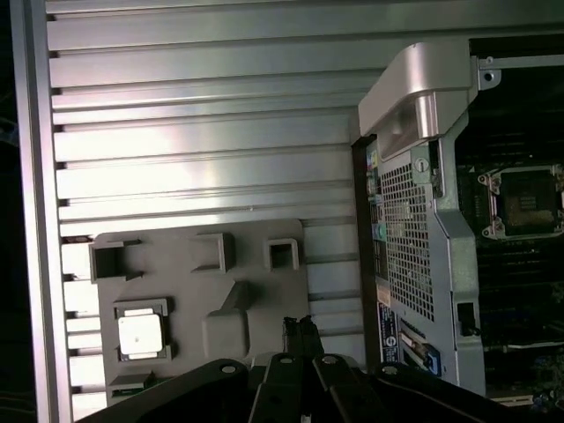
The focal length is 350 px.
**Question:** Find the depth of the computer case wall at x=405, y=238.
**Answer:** Approximately 272 mm.

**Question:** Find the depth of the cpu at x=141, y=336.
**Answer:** Approximately 347 mm.

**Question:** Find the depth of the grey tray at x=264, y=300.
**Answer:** Approximately 366 mm.

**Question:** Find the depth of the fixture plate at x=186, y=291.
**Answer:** Approximately 364 mm.

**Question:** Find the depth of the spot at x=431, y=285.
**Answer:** Approximately 232 mm.

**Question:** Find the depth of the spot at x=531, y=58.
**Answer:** Approximately 209 mm.

